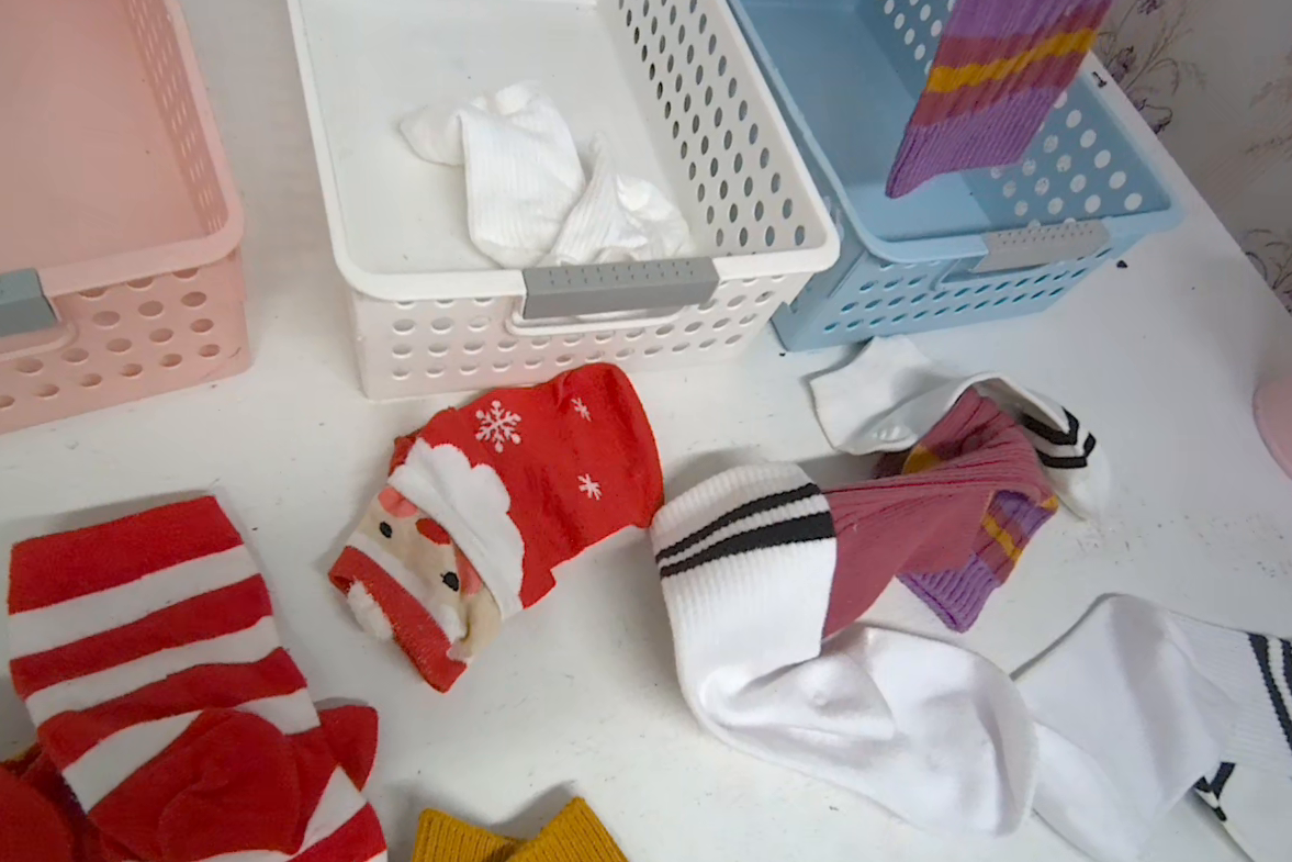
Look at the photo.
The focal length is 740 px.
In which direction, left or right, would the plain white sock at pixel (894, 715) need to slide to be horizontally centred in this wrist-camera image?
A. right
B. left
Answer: B. left
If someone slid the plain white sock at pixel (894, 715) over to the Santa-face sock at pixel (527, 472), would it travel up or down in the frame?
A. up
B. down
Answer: A. up
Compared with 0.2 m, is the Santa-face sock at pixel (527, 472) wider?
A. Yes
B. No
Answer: B. No
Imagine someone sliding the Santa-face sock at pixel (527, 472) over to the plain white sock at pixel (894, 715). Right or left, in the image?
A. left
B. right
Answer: B. right
